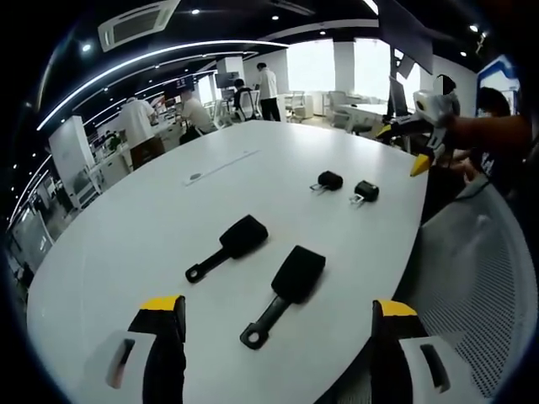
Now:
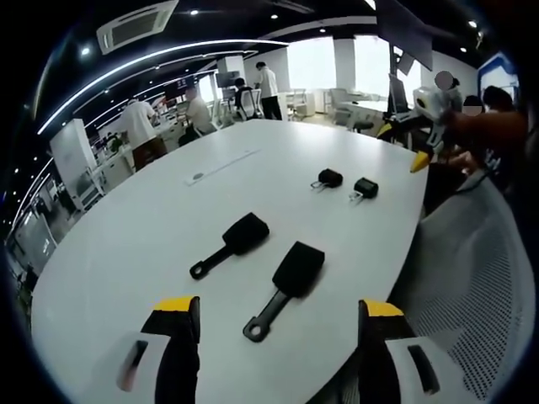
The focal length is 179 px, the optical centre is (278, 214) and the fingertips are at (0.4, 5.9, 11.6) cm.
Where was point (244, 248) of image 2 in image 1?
[242, 252]
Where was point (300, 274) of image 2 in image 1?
[299, 279]
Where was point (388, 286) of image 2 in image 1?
[391, 290]
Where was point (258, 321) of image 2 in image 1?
[256, 327]
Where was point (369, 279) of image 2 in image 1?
[370, 283]
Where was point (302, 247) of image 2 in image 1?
[302, 252]
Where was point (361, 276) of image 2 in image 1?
[362, 281]
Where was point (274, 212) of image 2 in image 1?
[273, 214]
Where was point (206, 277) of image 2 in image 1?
[202, 280]
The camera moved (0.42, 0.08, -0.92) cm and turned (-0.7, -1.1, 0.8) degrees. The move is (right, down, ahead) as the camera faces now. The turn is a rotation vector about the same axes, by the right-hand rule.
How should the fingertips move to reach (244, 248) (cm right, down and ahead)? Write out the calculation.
Match in image 1: (242, 252)
Lens distortion: small
With the camera's turn undone = (242, 252) rotated by (0.7, 1.1, -0.8) degrees = (246, 250)
Shift in x = 246 - 244 = 2 px, too small to triangulate
Estimated depth ≈ 28.6 cm
Right of the camera ≈ -5.6 cm
Down from the camera ≈ 5.7 cm
From the fingertips = (right, down, depth) - fingertips = (-5.6, 5.7, 28.6) - (0.4, 5.9, 11.6) = (-6.0, -0.2, 17.0) cm
Would closing now pinch that exact spot? no
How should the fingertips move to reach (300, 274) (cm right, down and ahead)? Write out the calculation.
Match in image 1: (299, 279)
Lens distortion: small
With the camera's turn undone = (299, 279) rotated by (0.7, 1.1, -0.8) degrees = (303, 276)
Shift in x = 303 - 300 = 3 px, too small to triangulate
Estimated depth ≈ 22.5 cm
Right of the camera ≈ 2.8 cm
Down from the camera ≈ 7.9 cm
From the fingertips = (right, down, depth) - fingertips = (2.8, 7.9, 22.5) - (0.4, 5.9, 11.6) = (2.4, 2.0, 10.9) cm
Would closing now pinch that exact spot? no
